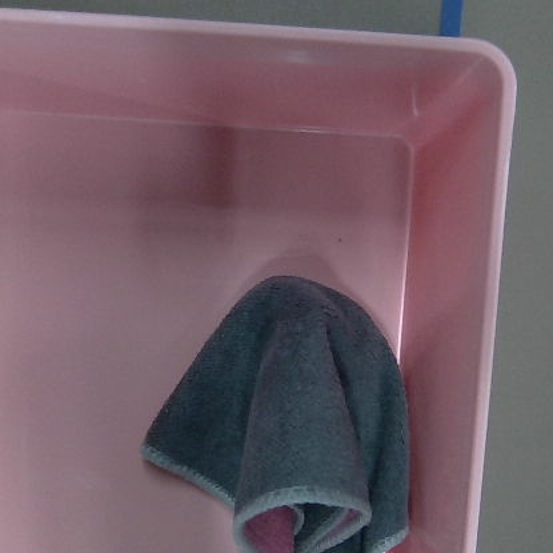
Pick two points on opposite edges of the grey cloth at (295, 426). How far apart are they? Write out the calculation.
Real size: about 12.7 cm
Endpoints: (210, 337), (401, 538)
Size in pixels = sqrt((401 - 210)^2 + (538 - 337)^2) = 277 px
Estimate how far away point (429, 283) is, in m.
0.278
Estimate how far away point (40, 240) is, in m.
0.299
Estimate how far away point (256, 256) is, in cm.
30.4
